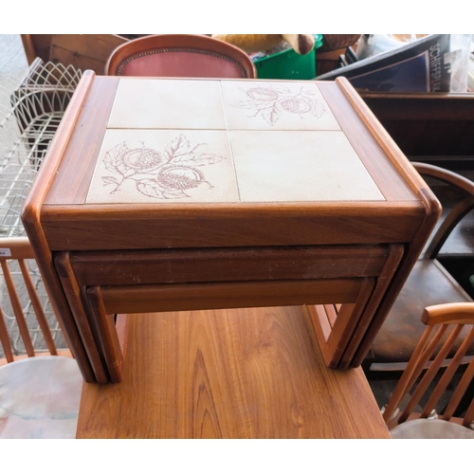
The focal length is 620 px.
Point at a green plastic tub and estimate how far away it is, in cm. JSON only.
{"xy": [288, 63], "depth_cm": 198.6}
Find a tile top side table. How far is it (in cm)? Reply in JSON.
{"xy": [224, 208], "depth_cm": 85.2}
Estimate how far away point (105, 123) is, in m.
1.001
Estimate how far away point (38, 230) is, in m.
0.824
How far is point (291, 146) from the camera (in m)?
0.991
